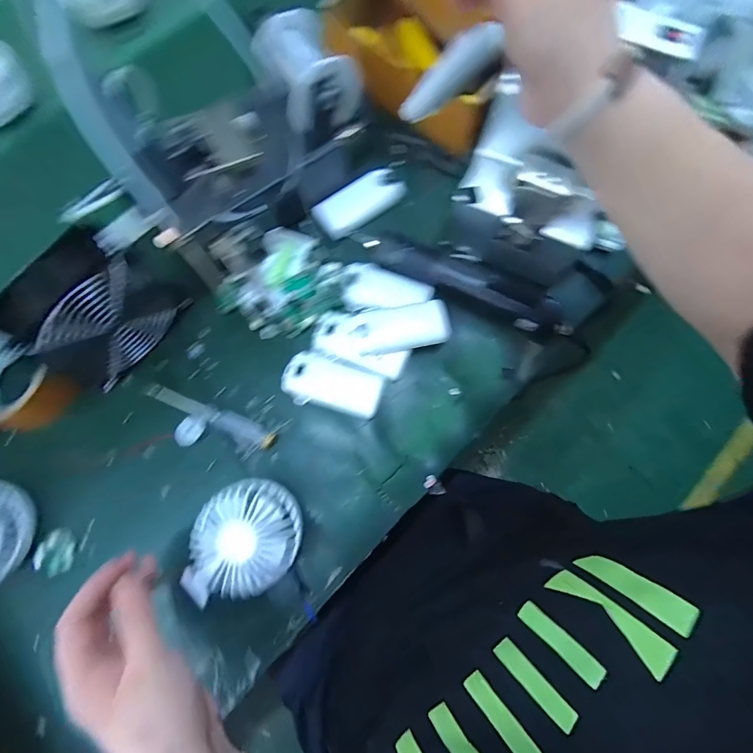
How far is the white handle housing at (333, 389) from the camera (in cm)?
38.7
